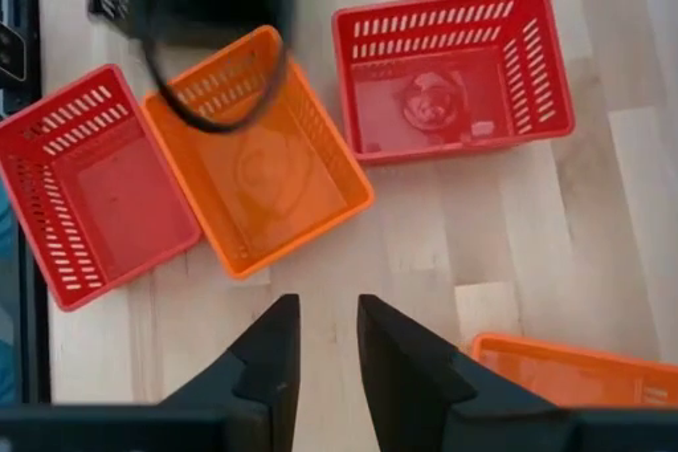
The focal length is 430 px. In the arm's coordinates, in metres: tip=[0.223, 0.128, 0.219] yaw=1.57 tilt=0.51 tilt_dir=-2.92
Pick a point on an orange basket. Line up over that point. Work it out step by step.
Orange basket: at (272, 178)
Going straight down, the gripper lands at: (341, 305)
Error right in the image ≈ -0.056 m
Error up in the image ≈ 0.103 m
Image right, in the arm's axes = (cos(yaw), sin(yaw)) = (cos(1.57), sin(1.57)) = (0.001, 1.000)
Image up, in the arm's axes = (-sin(yaw), cos(yaw)) = (-1.000, 0.001)
Move = error right × image right + error up × image up = -0.056 × (0.001, 1.000) + 0.103 × (-1.000, 0.001) = (-0.103, -0.056) m
Goal = tip + move = (0.223, 0.128) + (-0.103, -0.056) = (0.120, 0.072) m
Length of the move = √((-0.103)² + (-0.056)²) = 0.117 m
Lined up already (within 0.02 m)? 0.117 ≥ 0.02, so no
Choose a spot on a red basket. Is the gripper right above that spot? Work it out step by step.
Red basket: at (106, 219)
Going straight down, the gripper lands at: (341, 305)
Error right in the image ≈ -0.197 m
Error up in the image ≈ 0.071 m
Image right, in the arm's axes = (cos(yaw), sin(yaw)) = (cos(1.57), sin(1.57)) = (0.001, 1.000)
Image up, in the arm's axes = (-sin(yaw), cos(yaw)) = (-1.000, 0.001)
Move = error right × image right + error up × image up = -0.197 × (0.001, 1.000) + 0.071 × (-1.000, 0.001) = (-0.071, -0.197) m
Goal = tip + move = (0.223, 0.128) + (-0.071, -0.197) = (0.152, -0.069) m
Length of the move = √((-0.071)² + (-0.197)²) = 0.209 m
Lined up (within 0.02 m)? 0.209 ≥ 0.02, so no
